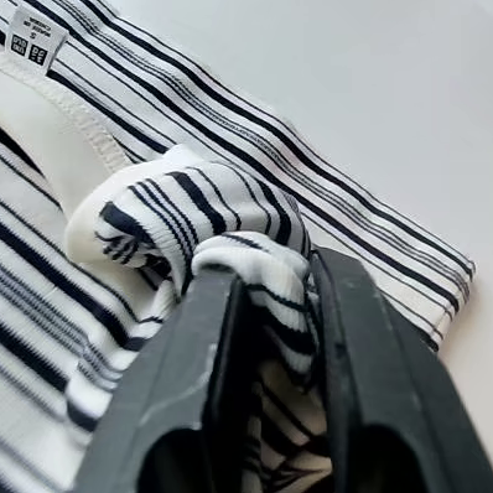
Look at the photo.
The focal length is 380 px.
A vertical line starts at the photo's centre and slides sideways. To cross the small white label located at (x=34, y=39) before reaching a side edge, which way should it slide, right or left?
Left.
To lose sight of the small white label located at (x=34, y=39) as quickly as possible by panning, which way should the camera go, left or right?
Right.
